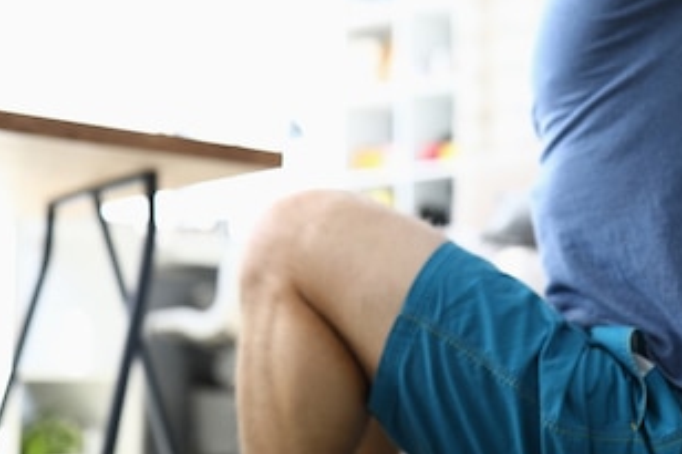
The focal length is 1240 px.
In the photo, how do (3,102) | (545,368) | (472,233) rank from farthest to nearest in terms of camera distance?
(3,102) → (472,233) → (545,368)

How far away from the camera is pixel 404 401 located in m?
1.10

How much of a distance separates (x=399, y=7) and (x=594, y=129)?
12.1 feet

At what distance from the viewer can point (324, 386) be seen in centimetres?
112

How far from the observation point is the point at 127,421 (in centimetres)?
322

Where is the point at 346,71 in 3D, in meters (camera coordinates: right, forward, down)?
(0.02, 4.96, -0.62)

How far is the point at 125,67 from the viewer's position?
4.66 metres

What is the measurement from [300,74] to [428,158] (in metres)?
1.10

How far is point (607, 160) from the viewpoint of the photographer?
1150 millimetres

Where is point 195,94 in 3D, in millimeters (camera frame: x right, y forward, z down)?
(-574, 4995, -529)

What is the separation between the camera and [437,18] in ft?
15.8

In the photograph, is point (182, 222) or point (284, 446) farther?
point (182, 222)

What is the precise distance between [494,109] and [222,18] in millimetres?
1514

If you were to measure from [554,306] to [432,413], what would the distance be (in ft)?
0.61

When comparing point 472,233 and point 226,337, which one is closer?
point 472,233

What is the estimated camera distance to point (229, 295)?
11.9 feet

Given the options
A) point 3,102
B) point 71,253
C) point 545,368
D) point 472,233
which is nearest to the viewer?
point 545,368

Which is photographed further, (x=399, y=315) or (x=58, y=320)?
(x=58, y=320)

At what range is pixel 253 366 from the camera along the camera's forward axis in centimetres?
115

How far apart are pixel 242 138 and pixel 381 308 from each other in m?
4.12

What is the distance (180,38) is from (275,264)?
155 inches

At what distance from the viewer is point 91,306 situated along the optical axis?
3359mm

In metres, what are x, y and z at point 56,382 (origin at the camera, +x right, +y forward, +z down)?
(-0.77, 3.45, 0.42)
